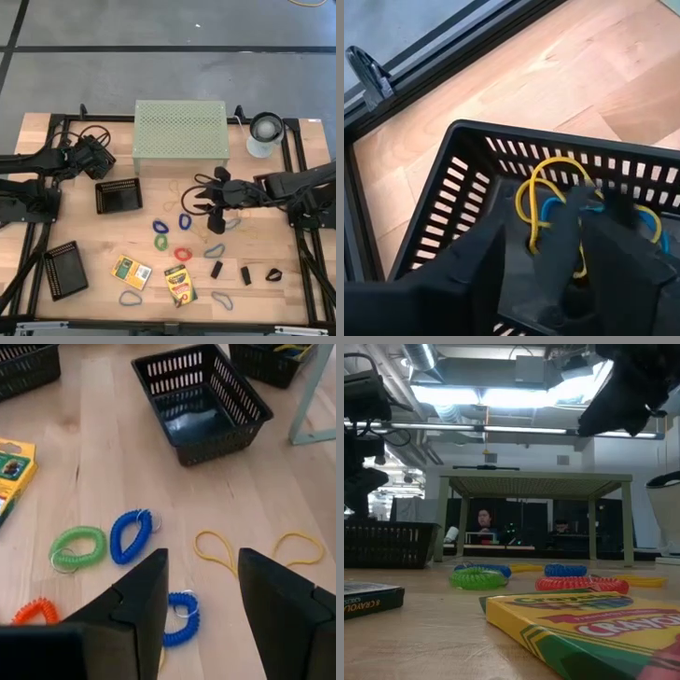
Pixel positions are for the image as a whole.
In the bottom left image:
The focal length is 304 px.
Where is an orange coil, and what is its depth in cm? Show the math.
Location: (36, 612)
Edge pixels: (17, 611), (55, 610)
Span in the image = √((55 - 17)² + (611 - 610)²) = 38 px
Physical span ≈ 3.2 cm
Distance = focal length × physical span / span in the image = 304 × 3.2 / 38 = 25.6 cm
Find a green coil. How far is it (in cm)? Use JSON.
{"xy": [78, 545], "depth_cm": 29.7}
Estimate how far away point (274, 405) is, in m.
0.40
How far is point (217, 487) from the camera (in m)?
0.33
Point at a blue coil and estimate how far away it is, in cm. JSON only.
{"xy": [129, 533], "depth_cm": 30.2}
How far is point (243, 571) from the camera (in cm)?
10.0
